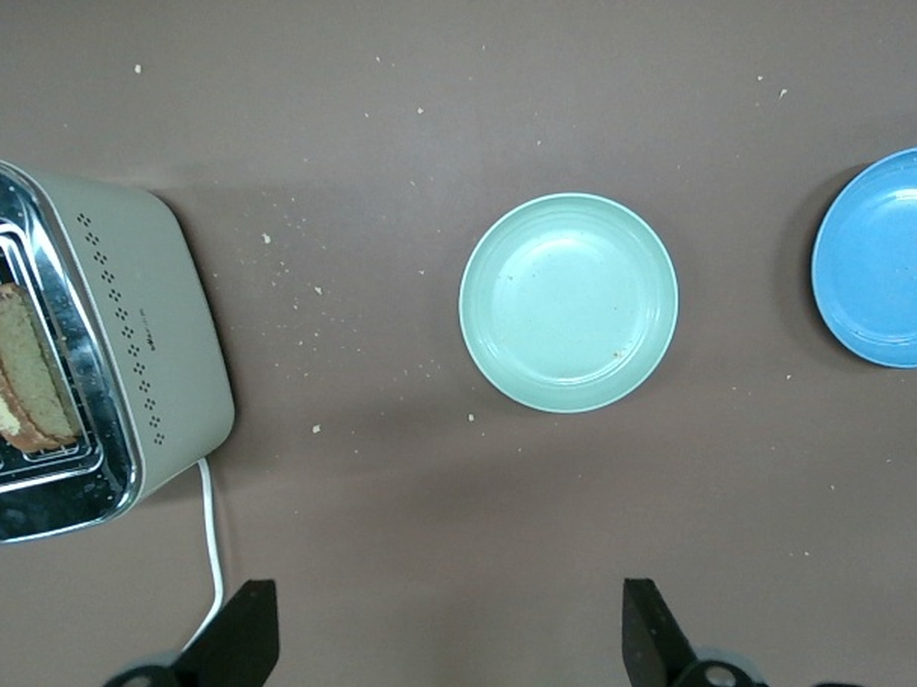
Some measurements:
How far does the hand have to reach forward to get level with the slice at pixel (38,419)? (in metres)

0.190m

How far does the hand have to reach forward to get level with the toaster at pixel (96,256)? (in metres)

0.240m

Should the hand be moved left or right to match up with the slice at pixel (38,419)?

left

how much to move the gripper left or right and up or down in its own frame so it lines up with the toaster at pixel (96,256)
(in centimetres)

left by 25.6cm, then up by 11.8cm

